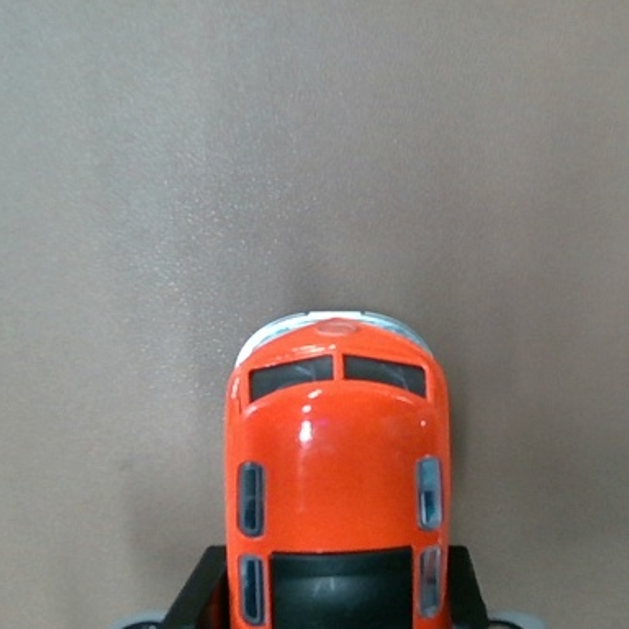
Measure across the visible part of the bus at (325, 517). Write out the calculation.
Real size ≈ 4.4 cm
Opposite edges: (226, 518), (448, 516)
Size in pixels = √((448 − 226)² + (518 − 516)²) = 222 px
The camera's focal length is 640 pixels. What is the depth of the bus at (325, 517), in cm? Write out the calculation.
Distance from the camera = focal length × real size ÷ size in pixels = 640 × 4.4 ÷ 222 = 12.7 cm
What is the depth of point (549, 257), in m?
0.169
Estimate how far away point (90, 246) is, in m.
0.161
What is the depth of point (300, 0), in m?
0.160
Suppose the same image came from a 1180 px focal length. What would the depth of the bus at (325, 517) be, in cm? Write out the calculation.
Distance from the camera = focal length × real size ÷ size in pixels = 1180 × 4.4 ÷ 222 = 23.4 cm
